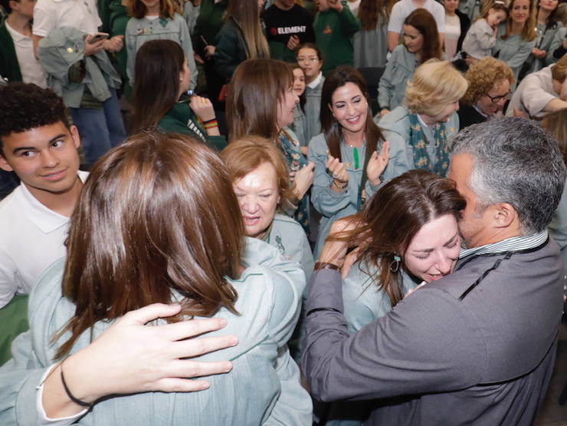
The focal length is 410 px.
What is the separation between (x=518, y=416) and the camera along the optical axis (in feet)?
4.07

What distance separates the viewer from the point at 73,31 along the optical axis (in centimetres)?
350

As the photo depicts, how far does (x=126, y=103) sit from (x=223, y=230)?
6.34m

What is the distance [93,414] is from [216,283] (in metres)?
0.36

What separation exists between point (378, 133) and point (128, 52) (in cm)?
266

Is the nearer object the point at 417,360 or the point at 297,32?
the point at 417,360

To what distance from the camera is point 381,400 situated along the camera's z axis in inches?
59.6

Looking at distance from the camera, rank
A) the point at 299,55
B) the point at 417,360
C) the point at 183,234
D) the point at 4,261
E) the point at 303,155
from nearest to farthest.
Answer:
1. the point at 183,234
2. the point at 417,360
3. the point at 4,261
4. the point at 303,155
5. the point at 299,55

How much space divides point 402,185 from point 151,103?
1720 mm

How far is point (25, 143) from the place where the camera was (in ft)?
5.49

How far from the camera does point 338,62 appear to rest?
4414 millimetres

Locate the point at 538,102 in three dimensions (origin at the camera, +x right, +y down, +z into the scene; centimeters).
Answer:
(203, -88, 290)

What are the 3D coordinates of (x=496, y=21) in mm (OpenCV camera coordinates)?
(2448, -2203, 4175)

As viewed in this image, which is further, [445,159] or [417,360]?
[445,159]

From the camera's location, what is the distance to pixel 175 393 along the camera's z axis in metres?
0.94

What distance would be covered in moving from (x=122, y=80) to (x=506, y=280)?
14.1 feet

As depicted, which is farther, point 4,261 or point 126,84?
point 126,84

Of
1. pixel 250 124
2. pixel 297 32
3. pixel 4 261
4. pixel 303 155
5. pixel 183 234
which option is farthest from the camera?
pixel 297 32

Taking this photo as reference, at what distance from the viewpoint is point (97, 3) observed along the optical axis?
5.85 meters

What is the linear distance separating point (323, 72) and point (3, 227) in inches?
152

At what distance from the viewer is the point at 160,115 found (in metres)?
2.51

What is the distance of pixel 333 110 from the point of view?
2.44 meters

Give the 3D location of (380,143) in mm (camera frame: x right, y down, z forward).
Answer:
(622, -444, 2489)
